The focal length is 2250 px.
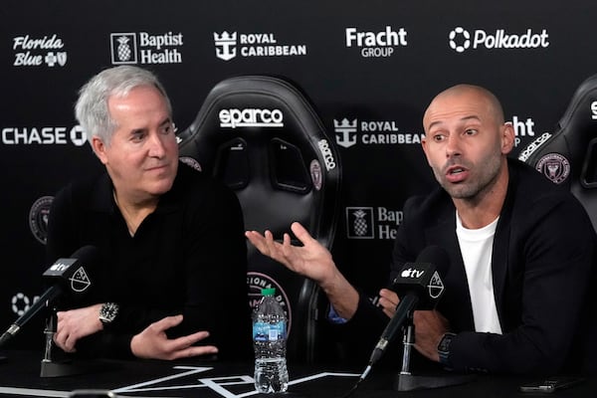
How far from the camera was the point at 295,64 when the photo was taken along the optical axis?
26.4 feet

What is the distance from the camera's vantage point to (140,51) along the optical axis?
8.47 m

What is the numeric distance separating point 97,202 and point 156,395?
180cm

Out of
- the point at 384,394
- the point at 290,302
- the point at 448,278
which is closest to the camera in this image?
the point at 384,394

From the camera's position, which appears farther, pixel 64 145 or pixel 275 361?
pixel 64 145

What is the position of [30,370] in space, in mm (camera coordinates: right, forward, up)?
(-676, 5671, -432)

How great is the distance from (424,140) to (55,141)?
2854mm

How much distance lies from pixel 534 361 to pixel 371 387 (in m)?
0.66

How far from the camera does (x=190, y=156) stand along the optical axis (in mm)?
7287

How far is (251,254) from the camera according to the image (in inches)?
288

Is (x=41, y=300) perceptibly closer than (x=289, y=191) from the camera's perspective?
Yes

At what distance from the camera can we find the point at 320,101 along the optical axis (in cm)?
799

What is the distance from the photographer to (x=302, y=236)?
5.72 meters

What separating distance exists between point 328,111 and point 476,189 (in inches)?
79.3

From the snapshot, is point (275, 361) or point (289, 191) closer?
point (275, 361)

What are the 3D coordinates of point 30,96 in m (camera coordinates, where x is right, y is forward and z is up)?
(-1.06, 8.90, 0.41)

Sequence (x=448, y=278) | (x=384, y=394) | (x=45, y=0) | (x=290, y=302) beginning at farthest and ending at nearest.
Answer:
(x=45, y=0) > (x=290, y=302) > (x=448, y=278) > (x=384, y=394)

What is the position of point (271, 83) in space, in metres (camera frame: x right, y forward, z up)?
(-0.09, 7.12, 0.37)

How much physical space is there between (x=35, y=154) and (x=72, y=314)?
277 cm

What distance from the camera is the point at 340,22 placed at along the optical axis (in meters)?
7.90

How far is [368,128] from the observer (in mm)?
7903

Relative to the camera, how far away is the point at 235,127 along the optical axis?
7.16 metres

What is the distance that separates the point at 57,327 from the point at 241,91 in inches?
66.8
